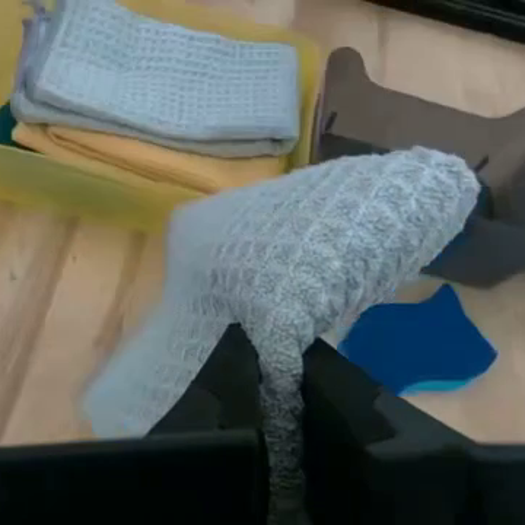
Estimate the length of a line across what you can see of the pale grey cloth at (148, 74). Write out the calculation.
Actual size ≈ 18.9 cm
Opposite edges: (23, 52), (300, 102)
Size in the image = √((300 − 23)² + (102 − 52)²) = 281 px
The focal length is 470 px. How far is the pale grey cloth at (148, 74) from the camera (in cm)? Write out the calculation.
Distance from the camera = focal length × actual size ÷ size in the image = 470 × 18.9 ÷ 281 = 31.6 cm
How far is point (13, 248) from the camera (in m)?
0.31
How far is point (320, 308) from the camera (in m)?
0.09
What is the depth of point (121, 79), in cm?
32.1
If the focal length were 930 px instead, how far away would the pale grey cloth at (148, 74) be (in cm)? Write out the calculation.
Distance from the camera = focal length × actual size ÷ size in the image = 930 × 18.9 ÷ 281 = 62.6 cm
